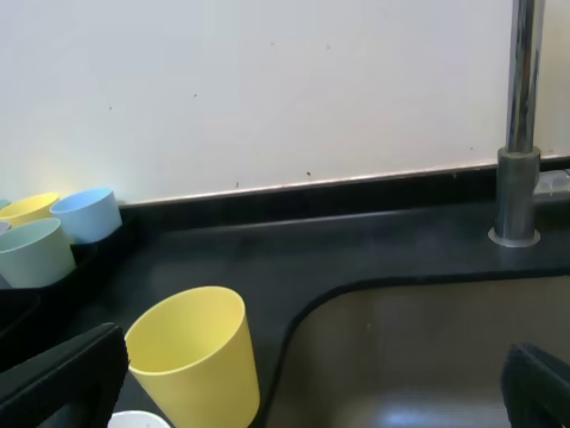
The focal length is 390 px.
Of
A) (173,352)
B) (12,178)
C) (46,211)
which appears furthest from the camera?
(12,178)

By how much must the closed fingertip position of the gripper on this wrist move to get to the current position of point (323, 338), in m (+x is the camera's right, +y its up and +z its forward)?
(0.030, -0.088, 0.274)

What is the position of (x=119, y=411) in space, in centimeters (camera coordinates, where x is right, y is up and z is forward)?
(-12.8, -15.3, 30.8)

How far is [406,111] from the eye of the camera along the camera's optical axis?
45.2 cm

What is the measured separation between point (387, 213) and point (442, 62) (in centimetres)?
18.6

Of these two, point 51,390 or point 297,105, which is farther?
point 297,105

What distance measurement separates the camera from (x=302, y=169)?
50.6 cm

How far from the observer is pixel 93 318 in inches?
16.92

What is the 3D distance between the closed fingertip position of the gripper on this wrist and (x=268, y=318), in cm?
27.3

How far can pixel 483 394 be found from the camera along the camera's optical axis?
379mm

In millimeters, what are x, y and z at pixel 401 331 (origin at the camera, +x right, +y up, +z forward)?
(119, -118, 384)

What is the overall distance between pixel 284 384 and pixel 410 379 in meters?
0.167

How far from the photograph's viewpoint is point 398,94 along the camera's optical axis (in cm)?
44.6

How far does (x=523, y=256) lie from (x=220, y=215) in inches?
14.52

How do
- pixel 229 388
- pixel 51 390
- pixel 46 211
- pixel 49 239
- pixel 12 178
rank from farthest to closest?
pixel 12 178 > pixel 46 211 > pixel 49 239 > pixel 229 388 > pixel 51 390

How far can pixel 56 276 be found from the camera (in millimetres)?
449

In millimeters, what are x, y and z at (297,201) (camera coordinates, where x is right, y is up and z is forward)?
(17, 16, 510)

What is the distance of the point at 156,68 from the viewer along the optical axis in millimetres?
491

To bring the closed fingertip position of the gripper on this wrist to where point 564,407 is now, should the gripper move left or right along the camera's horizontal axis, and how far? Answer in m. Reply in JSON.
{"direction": "right", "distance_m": 0.046}

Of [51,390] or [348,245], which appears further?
[348,245]

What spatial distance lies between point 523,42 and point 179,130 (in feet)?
1.294

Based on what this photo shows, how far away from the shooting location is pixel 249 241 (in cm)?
49.9

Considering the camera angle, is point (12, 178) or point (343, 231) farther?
point (12, 178)

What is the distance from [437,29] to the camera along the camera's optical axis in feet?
1.353

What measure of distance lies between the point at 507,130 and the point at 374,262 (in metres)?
0.180

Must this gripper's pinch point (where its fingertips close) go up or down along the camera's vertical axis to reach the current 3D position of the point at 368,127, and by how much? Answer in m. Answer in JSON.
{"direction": "up", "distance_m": 0.136}

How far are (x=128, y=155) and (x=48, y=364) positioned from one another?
510 mm
